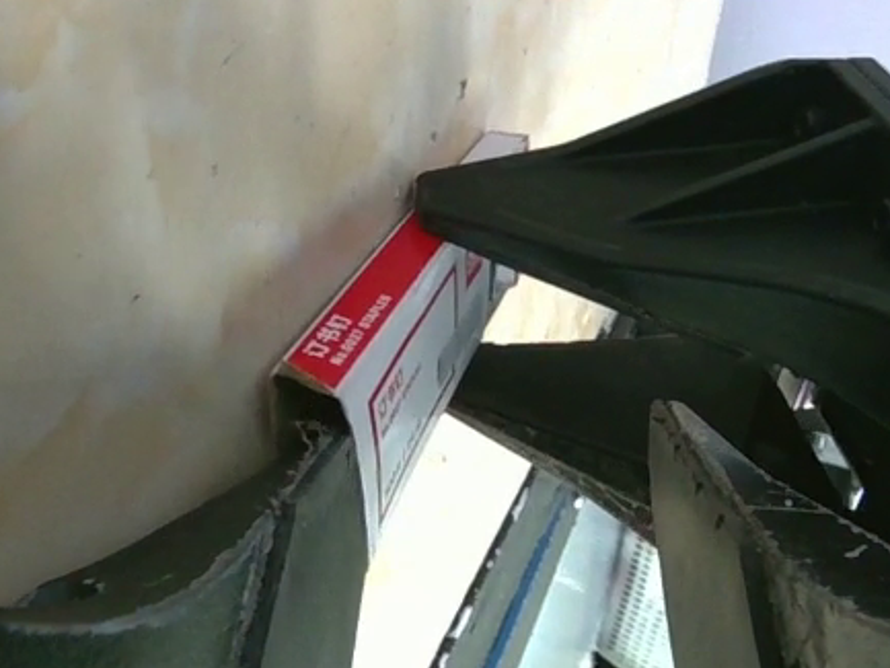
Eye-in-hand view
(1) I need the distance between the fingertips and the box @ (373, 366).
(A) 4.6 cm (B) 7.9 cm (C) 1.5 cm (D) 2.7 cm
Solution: D
